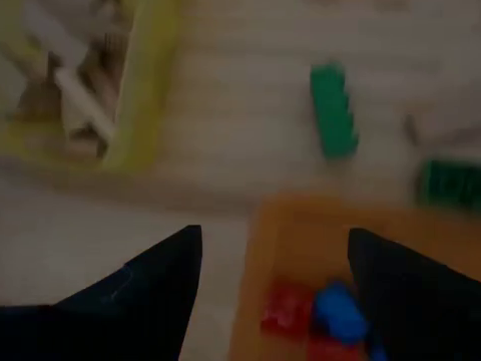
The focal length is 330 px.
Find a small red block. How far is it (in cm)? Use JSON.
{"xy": [289, 306], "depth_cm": 23.0}
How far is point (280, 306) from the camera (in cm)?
23.4
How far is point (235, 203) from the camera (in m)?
0.27
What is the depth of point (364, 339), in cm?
20.6
